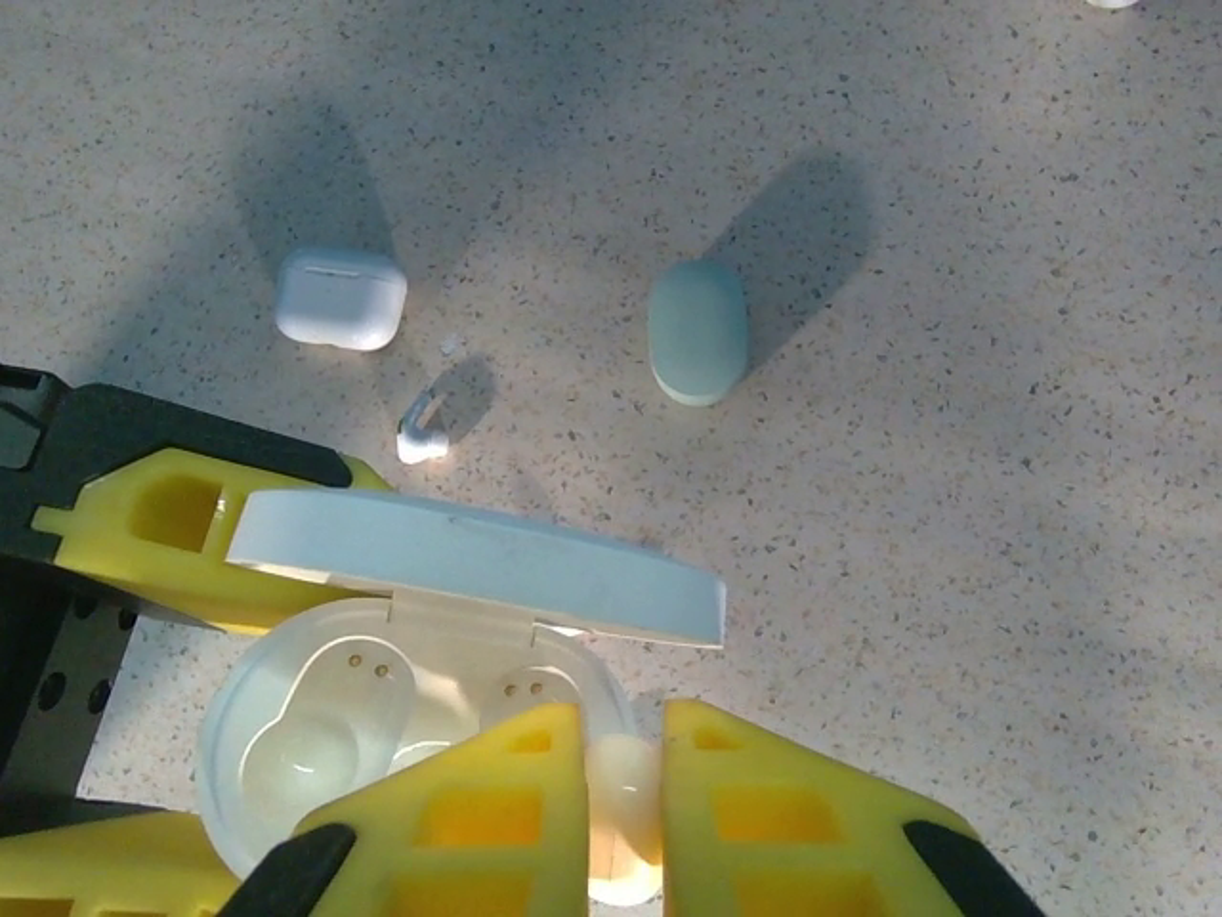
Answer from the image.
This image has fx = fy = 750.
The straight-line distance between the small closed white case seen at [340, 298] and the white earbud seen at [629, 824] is 30.1 centimeters.
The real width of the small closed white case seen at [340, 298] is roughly 5.8 centimeters.
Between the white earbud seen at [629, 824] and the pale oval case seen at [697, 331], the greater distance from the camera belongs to the pale oval case.
